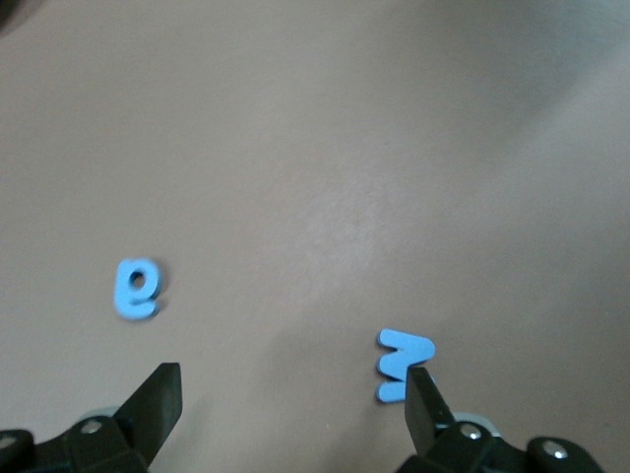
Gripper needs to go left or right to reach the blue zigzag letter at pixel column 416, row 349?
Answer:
Right for the blue zigzag letter at pixel column 416, row 349.
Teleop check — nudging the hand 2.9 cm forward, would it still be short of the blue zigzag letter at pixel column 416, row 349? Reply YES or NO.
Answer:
YES
